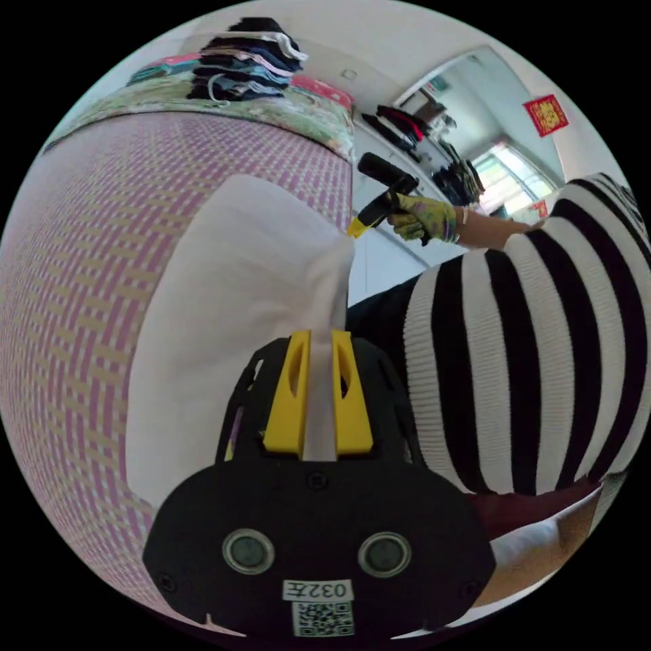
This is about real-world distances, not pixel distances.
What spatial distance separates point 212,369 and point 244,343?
3.9 cm

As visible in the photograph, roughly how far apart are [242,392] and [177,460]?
5.09 inches

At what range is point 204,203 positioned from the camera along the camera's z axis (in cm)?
19.1

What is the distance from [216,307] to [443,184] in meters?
1.79

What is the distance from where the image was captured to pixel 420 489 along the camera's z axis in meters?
0.04

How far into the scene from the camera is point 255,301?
0.18m

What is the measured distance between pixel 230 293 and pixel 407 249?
208.1cm

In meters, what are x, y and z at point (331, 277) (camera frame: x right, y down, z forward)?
(0.004, -0.066, 0.220)

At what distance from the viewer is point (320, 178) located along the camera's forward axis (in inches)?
12.83

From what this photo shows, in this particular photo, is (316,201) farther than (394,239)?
No

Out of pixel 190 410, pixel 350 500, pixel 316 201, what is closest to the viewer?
pixel 350 500

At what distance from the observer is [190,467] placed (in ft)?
0.38

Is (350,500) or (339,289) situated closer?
(350,500)

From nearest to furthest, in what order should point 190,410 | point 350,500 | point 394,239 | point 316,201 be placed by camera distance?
point 350,500 → point 190,410 → point 316,201 → point 394,239

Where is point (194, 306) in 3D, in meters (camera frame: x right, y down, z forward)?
(-0.121, -0.024, 0.148)

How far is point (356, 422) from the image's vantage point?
0.07 m

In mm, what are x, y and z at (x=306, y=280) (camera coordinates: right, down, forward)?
(-24, -59, 210)

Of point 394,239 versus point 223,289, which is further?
point 394,239

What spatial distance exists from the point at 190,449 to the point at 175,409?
0.123 ft

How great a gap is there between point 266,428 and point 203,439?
4.79 inches

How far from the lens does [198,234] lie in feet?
0.53

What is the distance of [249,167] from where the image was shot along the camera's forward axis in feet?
0.81

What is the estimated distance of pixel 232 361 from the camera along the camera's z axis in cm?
16.2
